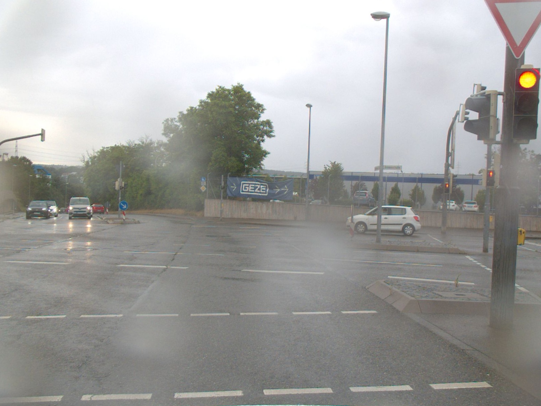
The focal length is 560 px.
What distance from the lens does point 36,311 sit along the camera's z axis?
7488 millimetres

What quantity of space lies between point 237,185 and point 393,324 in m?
38.4

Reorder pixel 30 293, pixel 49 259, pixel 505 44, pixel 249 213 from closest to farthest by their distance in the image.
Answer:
pixel 505 44 < pixel 30 293 < pixel 49 259 < pixel 249 213

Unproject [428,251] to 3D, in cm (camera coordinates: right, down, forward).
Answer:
(525, 153, 1864)

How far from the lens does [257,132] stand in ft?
167

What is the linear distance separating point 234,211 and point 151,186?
37.2m

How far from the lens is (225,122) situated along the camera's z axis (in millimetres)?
47545

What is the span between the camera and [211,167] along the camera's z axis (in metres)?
48.8

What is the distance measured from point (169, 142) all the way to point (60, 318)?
6051 cm

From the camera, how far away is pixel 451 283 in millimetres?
11002

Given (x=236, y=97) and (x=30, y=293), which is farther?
(x=236, y=97)

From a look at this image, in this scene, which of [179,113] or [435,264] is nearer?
[435,264]

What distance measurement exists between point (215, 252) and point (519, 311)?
9.58 metres

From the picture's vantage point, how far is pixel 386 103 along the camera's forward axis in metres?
20.5

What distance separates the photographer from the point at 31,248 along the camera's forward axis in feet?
56.7

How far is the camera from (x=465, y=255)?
17507 mm

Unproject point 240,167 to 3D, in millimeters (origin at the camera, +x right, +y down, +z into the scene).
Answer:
(-2725, -3076, 50734)

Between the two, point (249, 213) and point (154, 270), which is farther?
point (249, 213)

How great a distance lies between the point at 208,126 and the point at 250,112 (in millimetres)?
6342

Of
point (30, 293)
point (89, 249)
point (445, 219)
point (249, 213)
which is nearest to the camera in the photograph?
point (30, 293)

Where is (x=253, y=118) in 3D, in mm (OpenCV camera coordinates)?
(-1556, -7592, 52526)

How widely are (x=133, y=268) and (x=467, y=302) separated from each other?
23.3 feet

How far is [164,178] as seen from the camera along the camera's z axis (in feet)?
237
